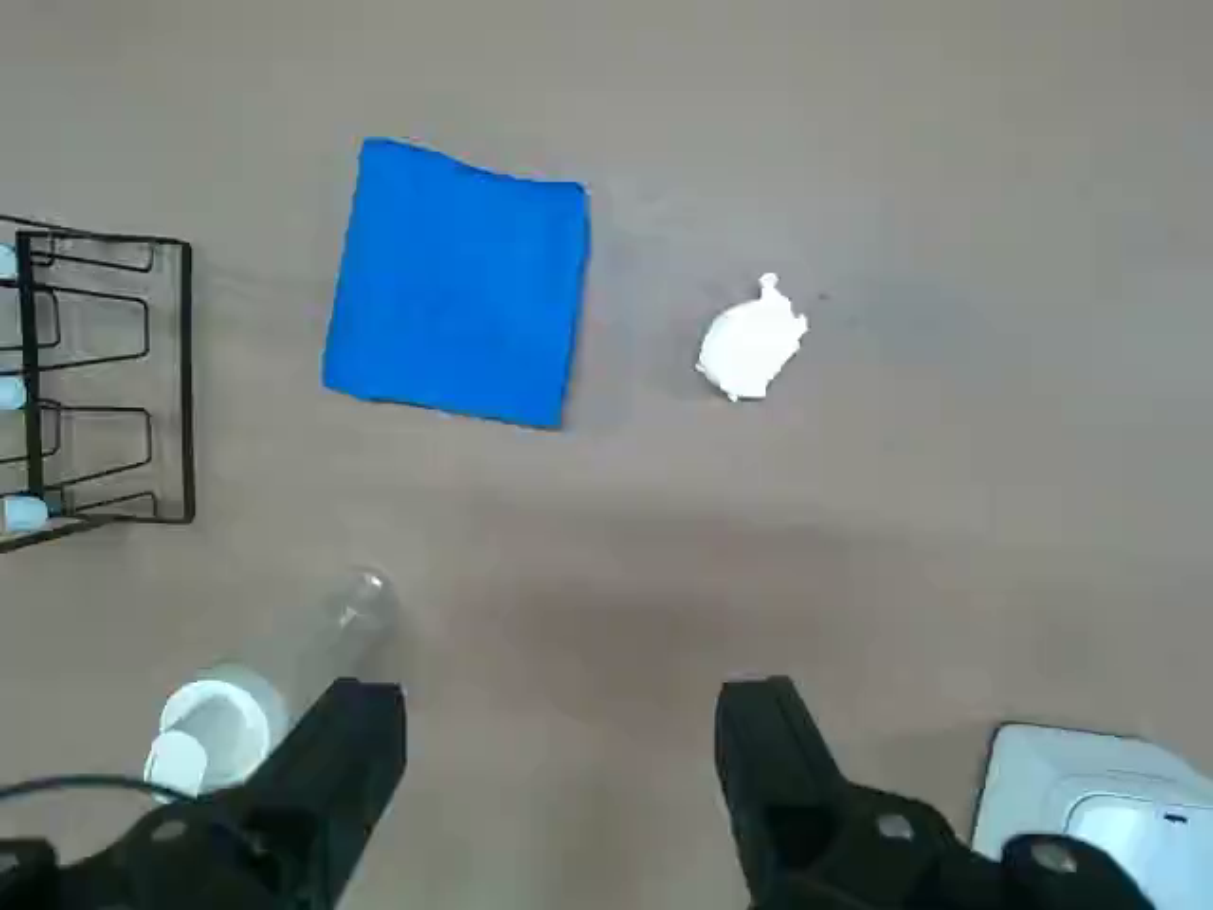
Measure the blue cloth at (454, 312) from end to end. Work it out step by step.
True size ~ 17.8 cm
Edge pixels: (439, 407), (479, 170)
Size in the image = sqrt((479 - 439)**2 + (407 - 170)**2) = 240 px
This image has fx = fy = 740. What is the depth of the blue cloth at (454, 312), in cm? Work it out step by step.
Depth = focal length * true size / size in the image = 740 * 17.8 / 240 = 54.9 cm
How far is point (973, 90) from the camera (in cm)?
55.4
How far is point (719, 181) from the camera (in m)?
0.566
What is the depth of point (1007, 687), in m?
0.610
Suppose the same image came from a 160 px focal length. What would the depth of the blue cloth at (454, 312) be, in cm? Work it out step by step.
Depth = focal length * true size / size in the image = 160 * 17.8 / 240 = 11.9 cm
